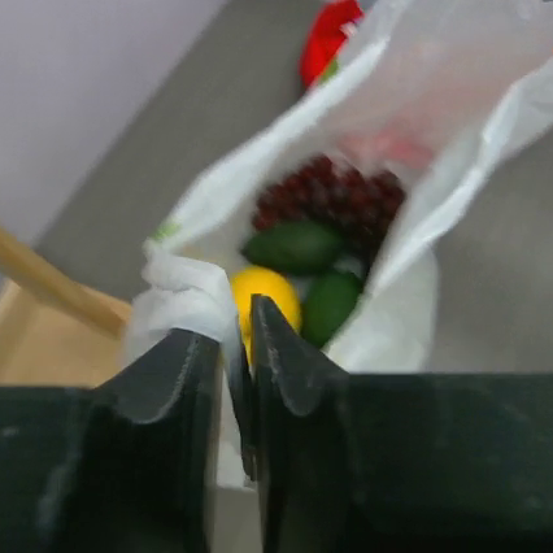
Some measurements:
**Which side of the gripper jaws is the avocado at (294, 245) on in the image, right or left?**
right

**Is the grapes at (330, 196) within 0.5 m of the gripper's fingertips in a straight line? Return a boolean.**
True

